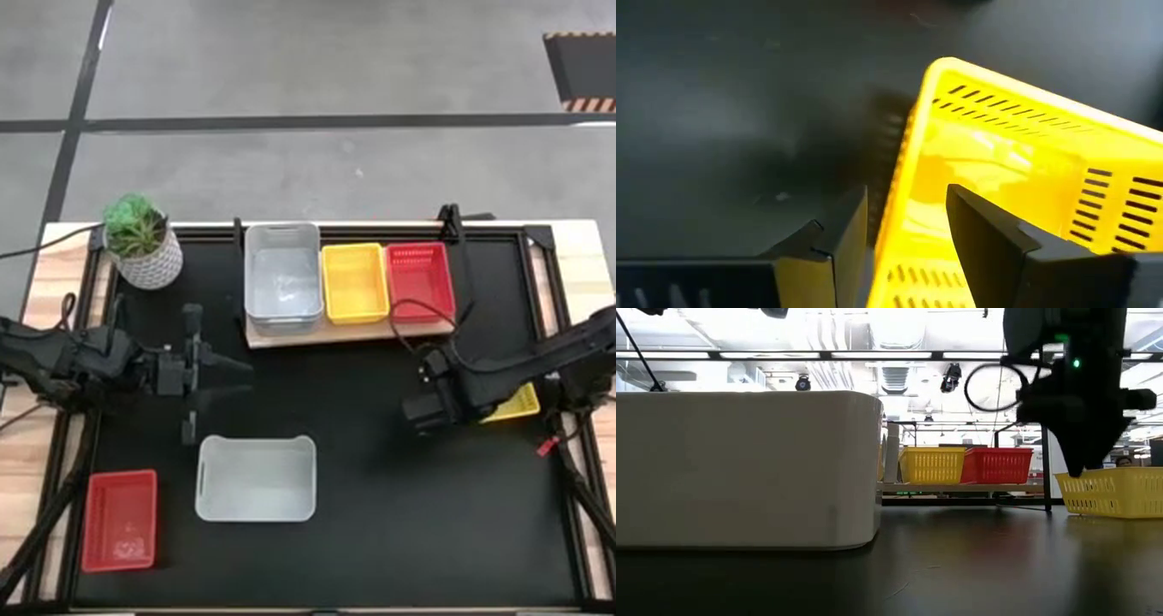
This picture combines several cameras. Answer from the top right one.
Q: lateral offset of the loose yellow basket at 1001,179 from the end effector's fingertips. Right by 5.7 centimeters
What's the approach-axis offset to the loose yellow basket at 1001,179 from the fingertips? 5.5 centimeters
